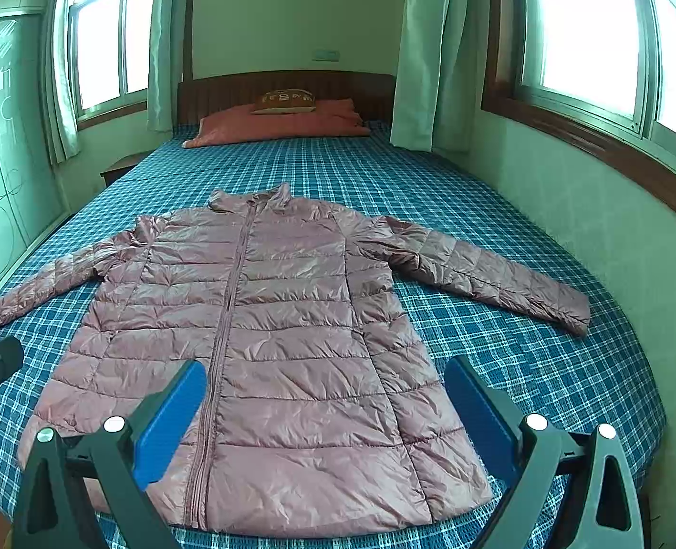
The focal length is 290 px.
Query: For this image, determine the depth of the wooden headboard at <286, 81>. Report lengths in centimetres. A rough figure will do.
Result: 155
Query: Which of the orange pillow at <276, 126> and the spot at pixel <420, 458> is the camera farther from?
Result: orange pillow at <276, 126>
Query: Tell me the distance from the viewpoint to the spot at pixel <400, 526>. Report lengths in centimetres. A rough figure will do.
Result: 17
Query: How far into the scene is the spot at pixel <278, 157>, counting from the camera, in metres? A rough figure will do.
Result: 1.02
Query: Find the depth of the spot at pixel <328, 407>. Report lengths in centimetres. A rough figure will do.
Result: 26
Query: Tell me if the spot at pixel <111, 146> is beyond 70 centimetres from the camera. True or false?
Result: True.
